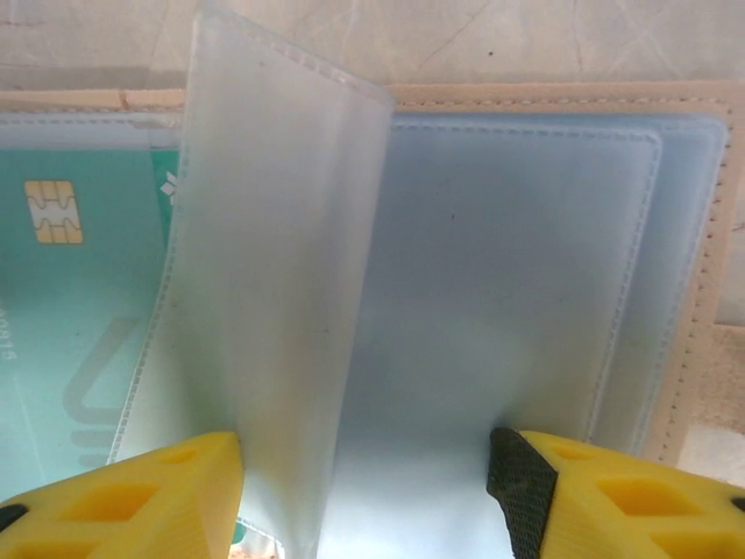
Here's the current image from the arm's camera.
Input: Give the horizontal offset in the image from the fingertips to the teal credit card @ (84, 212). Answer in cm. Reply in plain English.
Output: Best guess: 5 cm to the left.
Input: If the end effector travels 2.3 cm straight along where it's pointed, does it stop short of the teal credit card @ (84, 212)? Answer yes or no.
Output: no
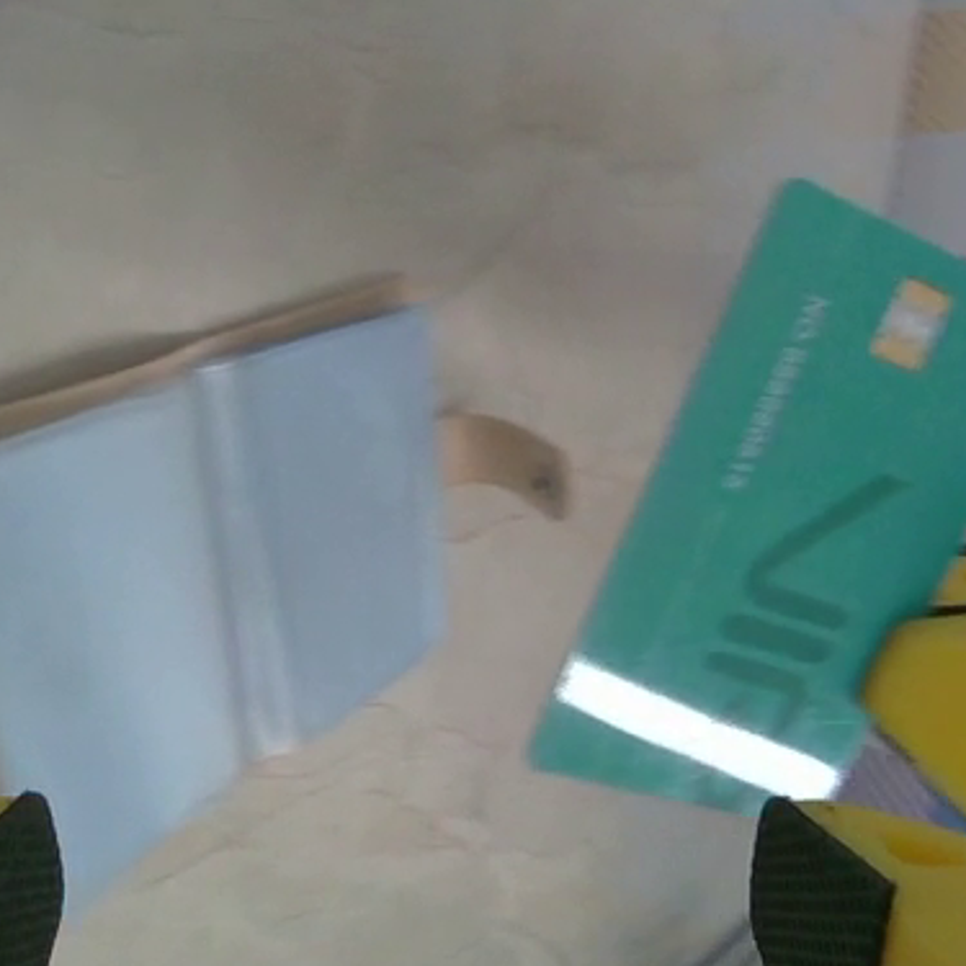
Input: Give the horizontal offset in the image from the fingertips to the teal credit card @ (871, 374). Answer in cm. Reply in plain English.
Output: Best guess: 6 cm to the right.
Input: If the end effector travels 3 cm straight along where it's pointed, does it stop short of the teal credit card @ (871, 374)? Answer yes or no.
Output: yes
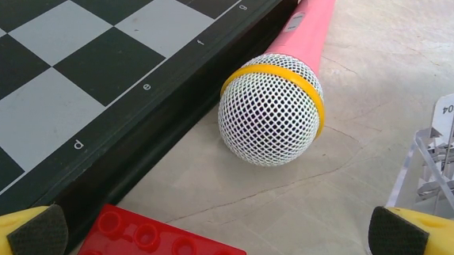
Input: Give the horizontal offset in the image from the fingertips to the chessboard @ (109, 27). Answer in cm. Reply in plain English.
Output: Best guess: 6 cm to the left.
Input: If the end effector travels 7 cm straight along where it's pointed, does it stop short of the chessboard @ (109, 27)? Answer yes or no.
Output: yes
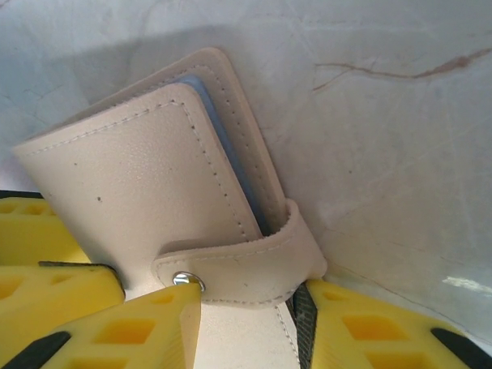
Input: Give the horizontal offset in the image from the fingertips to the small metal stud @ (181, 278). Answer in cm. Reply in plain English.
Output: Best guess: 2 cm to the left.
